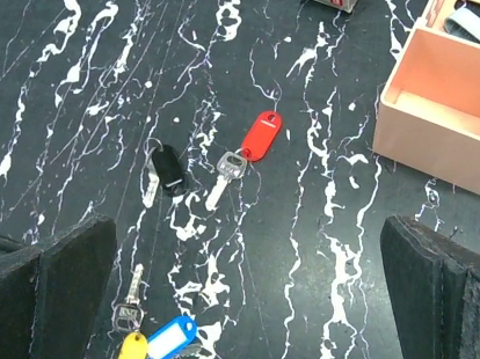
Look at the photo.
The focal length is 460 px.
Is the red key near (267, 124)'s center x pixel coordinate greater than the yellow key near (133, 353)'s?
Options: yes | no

yes

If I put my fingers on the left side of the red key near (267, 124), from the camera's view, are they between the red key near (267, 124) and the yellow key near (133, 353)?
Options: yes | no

yes

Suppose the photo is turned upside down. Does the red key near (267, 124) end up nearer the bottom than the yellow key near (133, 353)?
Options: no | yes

yes

